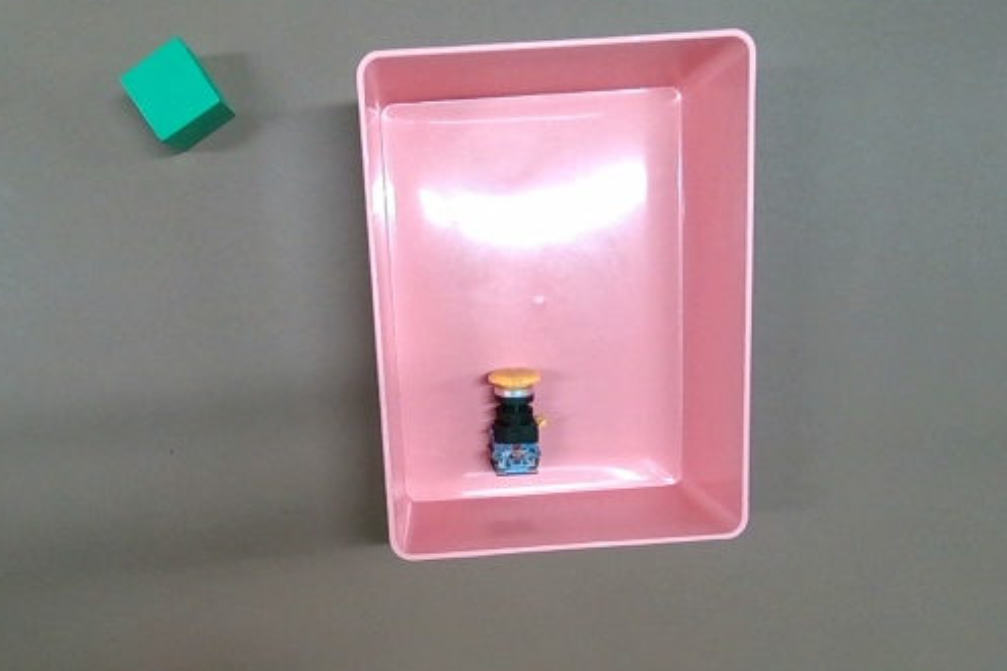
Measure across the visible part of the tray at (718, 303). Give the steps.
Real size ≈ 32.0 cm
Edge pixels: (553, 43), (586, 546)
Size in the image = √((586 - 553)² + (546 - 43)²) = 504 px
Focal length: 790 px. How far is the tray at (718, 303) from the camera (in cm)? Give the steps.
Distance = focal length × real size / size in the image = 790 × 32.0 / 504 = 50.2 cm
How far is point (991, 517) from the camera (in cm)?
62.7
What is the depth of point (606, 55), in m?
0.486
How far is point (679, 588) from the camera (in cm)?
63.6
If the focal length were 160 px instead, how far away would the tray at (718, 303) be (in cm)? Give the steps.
Distance = focal length × real size / size in the image = 160 × 32.0 / 504 = 10.2 cm
